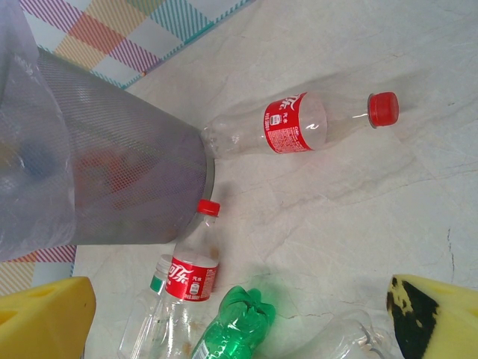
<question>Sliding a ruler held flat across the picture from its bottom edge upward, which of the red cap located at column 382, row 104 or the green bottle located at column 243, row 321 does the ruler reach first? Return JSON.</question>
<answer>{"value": "the green bottle"}</answer>
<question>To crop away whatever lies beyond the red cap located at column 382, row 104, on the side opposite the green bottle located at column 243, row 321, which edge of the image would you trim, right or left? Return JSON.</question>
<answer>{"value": "right"}</answer>
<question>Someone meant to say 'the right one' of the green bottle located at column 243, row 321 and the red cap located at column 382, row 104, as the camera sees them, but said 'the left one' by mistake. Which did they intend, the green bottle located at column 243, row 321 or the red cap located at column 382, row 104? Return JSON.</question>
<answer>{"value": "the red cap"}</answer>
